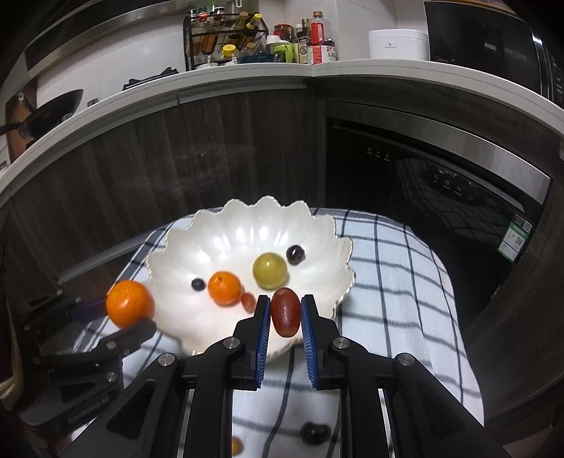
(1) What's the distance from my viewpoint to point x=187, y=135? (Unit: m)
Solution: 0.449 m
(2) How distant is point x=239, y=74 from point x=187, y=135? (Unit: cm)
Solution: 19.9 cm
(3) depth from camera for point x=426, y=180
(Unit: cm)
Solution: 36.9 cm
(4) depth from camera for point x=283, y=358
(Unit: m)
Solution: 0.226 m
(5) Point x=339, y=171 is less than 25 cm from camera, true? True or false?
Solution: false
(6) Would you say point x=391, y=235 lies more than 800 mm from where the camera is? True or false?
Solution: false
